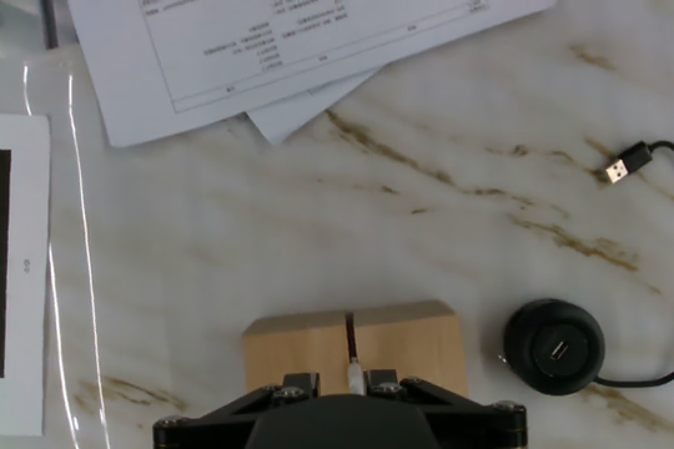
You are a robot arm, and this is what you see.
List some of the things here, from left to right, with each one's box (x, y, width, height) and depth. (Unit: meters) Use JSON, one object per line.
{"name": "white printed paper", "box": [70, 0, 485, 146], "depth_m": 0.373}
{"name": "wooden block", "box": [243, 312, 106, 83], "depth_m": 0.317}
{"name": "white printed paper", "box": [247, 69, 132, 76], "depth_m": 0.372}
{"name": "wooden block", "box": [354, 301, 114, 96], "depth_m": 0.319}
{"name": "black round USB hub", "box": [504, 299, 101, 96], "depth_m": 0.356}

